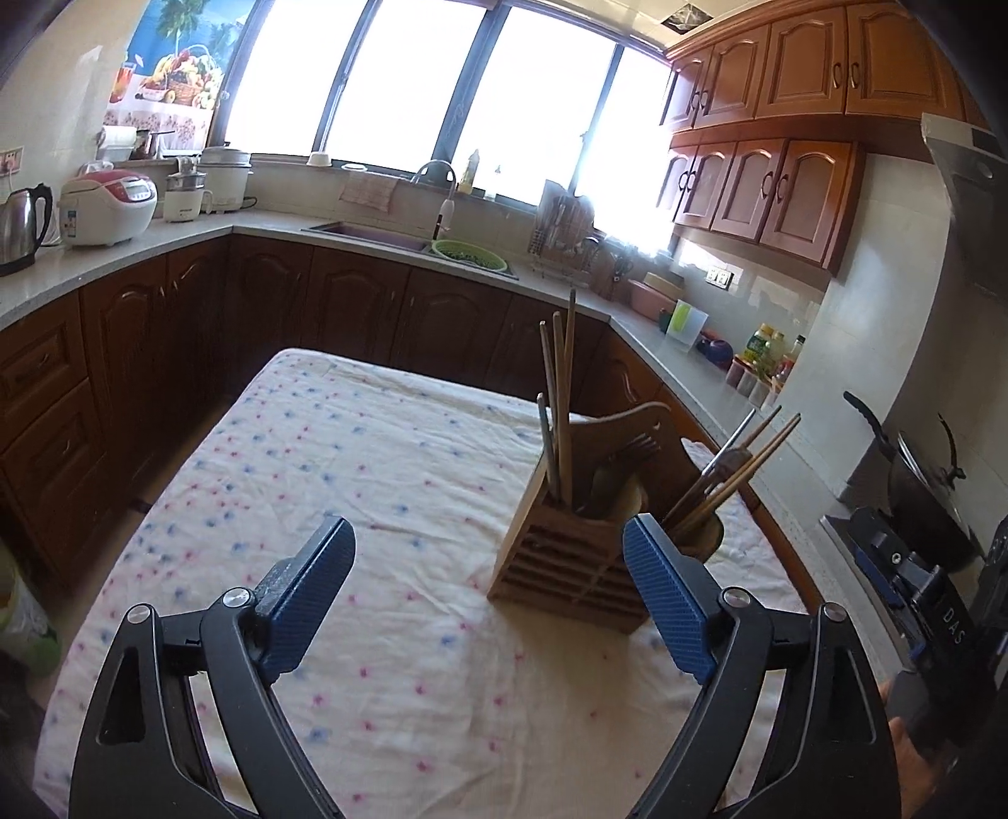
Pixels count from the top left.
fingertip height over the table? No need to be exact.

180 millimetres.

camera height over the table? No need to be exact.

273 millimetres.

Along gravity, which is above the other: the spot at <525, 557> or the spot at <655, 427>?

The spot at <655, 427>.

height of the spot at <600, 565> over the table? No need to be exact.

77 millimetres.

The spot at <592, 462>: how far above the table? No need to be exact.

123 millimetres.

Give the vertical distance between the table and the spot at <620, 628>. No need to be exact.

0 millimetres.

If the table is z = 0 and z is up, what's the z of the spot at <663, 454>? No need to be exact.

148 millimetres.

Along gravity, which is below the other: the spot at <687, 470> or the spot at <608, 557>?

The spot at <608, 557>.

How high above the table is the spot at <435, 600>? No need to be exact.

0 millimetres.

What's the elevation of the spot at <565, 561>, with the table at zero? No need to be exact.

70 millimetres.

